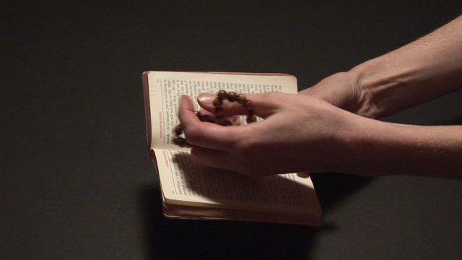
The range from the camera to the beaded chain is 861 millimetres.
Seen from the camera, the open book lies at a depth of 864 millimetres.
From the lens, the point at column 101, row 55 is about 1070 millimetres away.
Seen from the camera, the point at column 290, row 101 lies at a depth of 828 millimetres.
